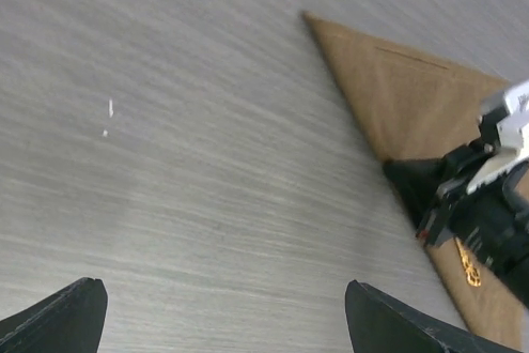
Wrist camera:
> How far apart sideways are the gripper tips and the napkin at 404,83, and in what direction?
For the napkin at 404,83: 0.184 m right.
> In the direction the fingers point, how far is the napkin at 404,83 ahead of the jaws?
About 0.316 m, forward only.
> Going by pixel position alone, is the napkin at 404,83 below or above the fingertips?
The napkin at 404,83 appears above the fingertips in the picture.
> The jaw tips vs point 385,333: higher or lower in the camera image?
In the camera image, the jaw tips appear higher than point 385,333.
